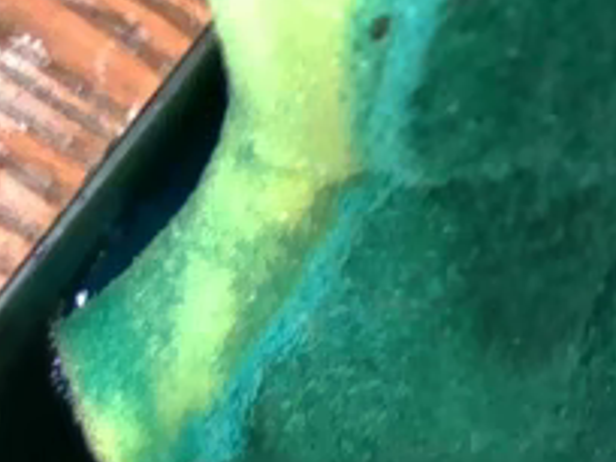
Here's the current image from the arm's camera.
**Quick one: the surface at (x=86, y=158) nearer the lens than the surface at (x=315, y=375)?**
No.

**Along the viewing direction, how far away is the surface at (x=131, y=77) (mm)? A rough figure will do.**
138 millimetres.

**What's nearer the camera in this picture, the surface at (x=22, y=58) or the surface at (x=366, y=252)?**
The surface at (x=366, y=252).

**From where this photo was taken, how far away is the surface at (x=303, y=288) (mm)? A rough figure will do.**
89 millimetres.

**distance from camera to the surface at (x=173, y=397) (mm)? A rough figure will do.**
103 millimetres.

